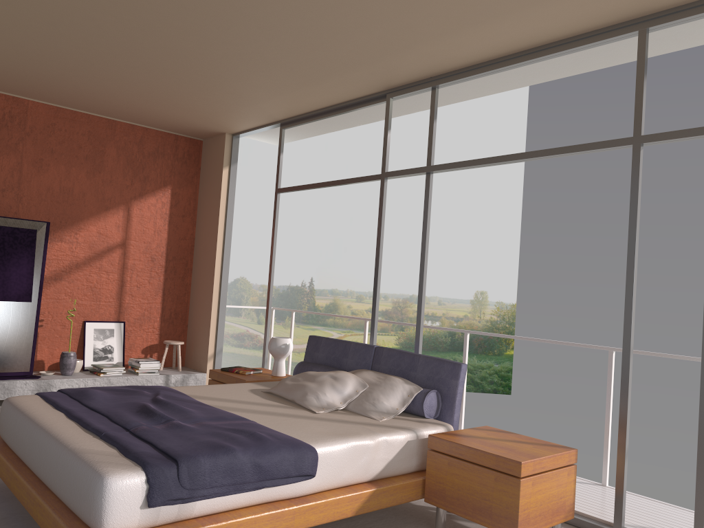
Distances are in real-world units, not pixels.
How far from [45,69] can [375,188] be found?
19.4 m

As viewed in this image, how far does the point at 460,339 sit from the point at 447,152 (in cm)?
753

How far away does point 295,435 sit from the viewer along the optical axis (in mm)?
3289

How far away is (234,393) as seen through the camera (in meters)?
4.40

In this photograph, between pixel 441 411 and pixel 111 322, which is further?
pixel 111 322

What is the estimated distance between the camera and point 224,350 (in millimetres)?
23993

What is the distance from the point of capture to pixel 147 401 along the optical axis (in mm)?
3730

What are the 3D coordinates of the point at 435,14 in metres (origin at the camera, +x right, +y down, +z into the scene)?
(0.53, -1.59, 3.88)

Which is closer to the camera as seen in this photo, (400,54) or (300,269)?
(400,54)

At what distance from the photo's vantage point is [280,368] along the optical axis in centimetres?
539

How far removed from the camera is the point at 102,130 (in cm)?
695

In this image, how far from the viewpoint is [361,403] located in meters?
4.02

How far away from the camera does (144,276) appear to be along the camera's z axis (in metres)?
7.30

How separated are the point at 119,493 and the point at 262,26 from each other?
3.15 meters

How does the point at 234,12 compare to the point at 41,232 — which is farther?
the point at 41,232

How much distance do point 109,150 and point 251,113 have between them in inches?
73.0

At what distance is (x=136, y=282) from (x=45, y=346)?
1.20 m

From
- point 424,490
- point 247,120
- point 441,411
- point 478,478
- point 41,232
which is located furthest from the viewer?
point 247,120

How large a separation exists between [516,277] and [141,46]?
2147 cm

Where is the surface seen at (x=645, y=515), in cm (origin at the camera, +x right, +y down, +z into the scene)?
(186, 160, 386)

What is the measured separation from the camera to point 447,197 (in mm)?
24513

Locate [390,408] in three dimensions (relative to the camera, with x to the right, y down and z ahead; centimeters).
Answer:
(25, 94, 394)

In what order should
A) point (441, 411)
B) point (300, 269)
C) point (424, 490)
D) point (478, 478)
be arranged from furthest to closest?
1. point (300, 269)
2. point (441, 411)
3. point (424, 490)
4. point (478, 478)
